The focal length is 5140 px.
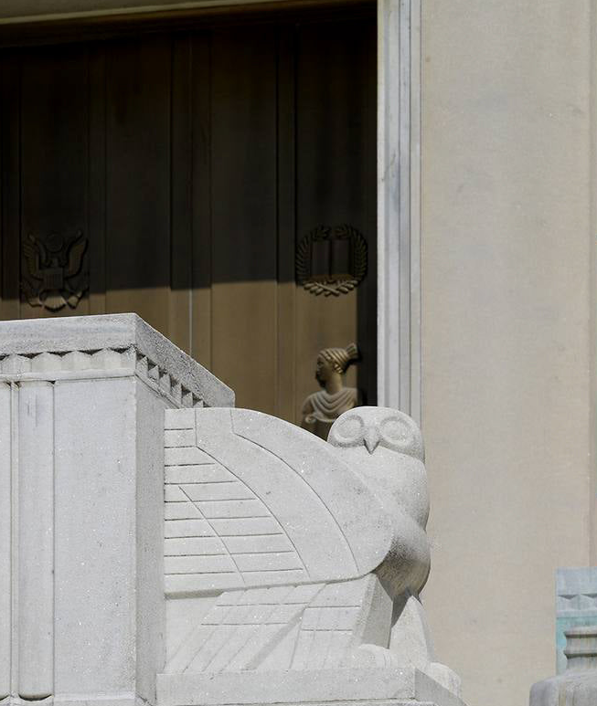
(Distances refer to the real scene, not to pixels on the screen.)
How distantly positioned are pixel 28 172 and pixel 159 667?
42.3 ft

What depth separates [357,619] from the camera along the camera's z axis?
1547 cm

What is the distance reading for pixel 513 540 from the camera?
23824mm

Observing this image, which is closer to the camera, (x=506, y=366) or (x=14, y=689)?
(x=14, y=689)

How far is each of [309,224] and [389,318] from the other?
215 cm

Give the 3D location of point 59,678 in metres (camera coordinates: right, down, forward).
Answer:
(-0.70, 0.96, 15.18)

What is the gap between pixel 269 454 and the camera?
52.0 ft

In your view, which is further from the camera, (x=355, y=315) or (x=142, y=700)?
(x=355, y=315)

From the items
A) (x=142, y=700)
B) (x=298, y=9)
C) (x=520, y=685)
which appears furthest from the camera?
(x=298, y=9)

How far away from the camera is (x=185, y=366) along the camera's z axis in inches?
649

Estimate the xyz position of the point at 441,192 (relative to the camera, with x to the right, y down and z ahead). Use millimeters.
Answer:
(689, -777, 24851)

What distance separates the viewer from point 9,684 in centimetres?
1526

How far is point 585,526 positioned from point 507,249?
5.16 feet

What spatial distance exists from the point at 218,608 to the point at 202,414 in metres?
0.66

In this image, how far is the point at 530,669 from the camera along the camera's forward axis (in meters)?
23.5

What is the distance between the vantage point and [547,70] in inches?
972

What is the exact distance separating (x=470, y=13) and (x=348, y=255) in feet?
7.13

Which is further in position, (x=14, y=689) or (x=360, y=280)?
(x=360, y=280)

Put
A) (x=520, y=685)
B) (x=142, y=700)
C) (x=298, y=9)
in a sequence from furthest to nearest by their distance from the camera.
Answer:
(x=298, y=9)
(x=520, y=685)
(x=142, y=700)

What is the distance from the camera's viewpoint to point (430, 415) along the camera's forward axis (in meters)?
24.4

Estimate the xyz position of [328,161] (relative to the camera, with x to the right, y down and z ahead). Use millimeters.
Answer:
(159, -1013, 27158)

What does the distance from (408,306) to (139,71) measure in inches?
149

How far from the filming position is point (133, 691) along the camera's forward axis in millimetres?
15072
